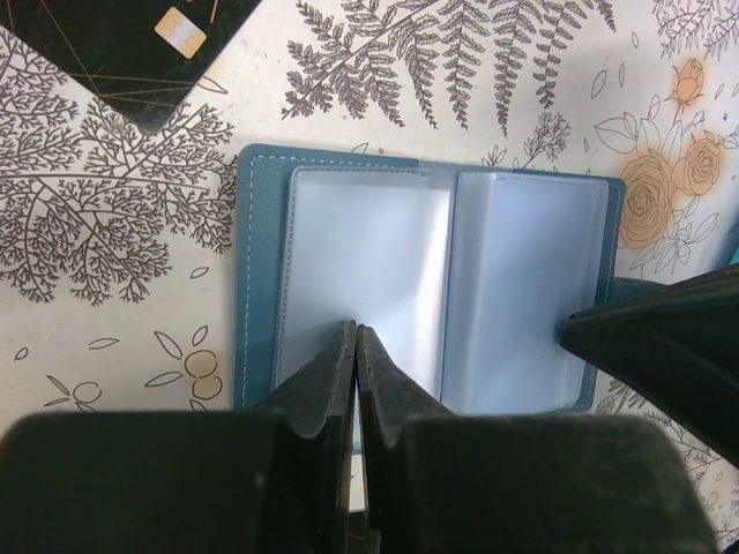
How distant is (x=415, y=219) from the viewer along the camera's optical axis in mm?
153

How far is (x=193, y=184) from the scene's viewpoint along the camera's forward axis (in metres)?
0.130

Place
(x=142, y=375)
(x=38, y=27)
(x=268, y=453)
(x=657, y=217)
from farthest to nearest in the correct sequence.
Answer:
(x=657, y=217)
(x=142, y=375)
(x=38, y=27)
(x=268, y=453)

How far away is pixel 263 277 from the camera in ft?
0.455

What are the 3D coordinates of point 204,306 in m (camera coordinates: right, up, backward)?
(-0.047, -0.008, -0.137)

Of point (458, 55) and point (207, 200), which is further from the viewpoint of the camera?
point (458, 55)

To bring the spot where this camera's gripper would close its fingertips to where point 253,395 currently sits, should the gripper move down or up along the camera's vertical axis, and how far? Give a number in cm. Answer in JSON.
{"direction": "down", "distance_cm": 1.9}

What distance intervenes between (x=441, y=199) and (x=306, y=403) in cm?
9.7

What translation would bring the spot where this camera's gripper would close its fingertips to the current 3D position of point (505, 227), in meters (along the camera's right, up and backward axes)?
(0.054, 0.037, -0.014)

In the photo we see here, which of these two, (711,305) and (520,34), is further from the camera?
(520,34)

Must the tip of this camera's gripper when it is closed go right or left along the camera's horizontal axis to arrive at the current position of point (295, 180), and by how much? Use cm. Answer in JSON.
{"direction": "left", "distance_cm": 1.8}

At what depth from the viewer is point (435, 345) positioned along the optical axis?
0.546 feet

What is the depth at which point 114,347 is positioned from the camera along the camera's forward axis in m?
0.129

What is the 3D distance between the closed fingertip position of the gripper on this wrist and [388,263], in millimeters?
26

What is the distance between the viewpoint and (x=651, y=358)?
15.3cm

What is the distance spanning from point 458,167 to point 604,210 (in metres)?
0.071

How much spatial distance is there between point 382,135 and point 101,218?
0.289 feet

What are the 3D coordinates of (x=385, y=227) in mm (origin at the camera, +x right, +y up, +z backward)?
(8, 17, -149)

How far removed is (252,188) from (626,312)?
5.19 inches

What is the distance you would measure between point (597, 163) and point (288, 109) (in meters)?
0.131

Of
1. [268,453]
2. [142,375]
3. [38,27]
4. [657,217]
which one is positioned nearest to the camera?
[268,453]

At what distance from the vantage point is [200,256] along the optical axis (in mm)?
134

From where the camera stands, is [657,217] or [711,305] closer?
[711,305]

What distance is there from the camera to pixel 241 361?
0.467 ft

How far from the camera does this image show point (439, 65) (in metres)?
0.153

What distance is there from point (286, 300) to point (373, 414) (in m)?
0.072

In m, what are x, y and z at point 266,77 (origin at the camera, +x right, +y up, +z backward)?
(-0.028, 0.060, -0.132)
